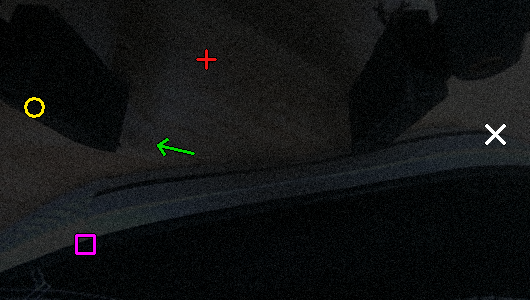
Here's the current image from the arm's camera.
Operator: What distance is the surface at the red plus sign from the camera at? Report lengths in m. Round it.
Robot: 0.10
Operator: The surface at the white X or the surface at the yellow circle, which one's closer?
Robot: surface at the yellow circle
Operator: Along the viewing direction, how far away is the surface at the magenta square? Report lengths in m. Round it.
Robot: 0.09
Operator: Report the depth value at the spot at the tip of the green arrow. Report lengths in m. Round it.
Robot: 0.11
